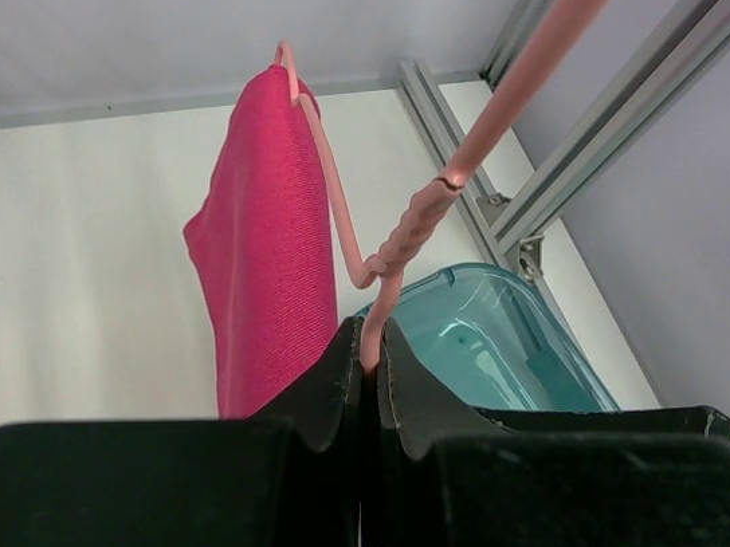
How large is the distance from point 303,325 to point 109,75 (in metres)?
0.540

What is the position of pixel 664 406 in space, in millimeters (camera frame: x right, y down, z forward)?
(372, 166, 646)

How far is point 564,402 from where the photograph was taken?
562 millimetres

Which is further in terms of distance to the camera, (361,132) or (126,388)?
(361,132)

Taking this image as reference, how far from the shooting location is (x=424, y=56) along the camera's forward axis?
77.3 centimetres

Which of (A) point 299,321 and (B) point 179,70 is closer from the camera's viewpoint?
(A) point 299,321

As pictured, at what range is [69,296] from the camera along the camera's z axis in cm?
53.3

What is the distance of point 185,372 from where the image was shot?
1.728 ft

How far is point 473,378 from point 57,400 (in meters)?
0.421

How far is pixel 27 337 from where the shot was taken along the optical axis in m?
0.508

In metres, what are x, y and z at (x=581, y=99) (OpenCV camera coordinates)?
(0.292, -0.234, 0.696)

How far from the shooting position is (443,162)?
0.702 m

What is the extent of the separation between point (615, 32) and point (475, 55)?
0.233 metres

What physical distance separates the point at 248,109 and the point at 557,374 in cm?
43.0

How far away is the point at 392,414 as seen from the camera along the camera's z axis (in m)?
0.080

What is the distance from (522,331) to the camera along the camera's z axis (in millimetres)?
573

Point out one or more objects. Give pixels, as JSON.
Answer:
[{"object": "pale salmon hanger", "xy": [401, 243]}]

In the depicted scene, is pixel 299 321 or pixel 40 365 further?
pixel 40 365
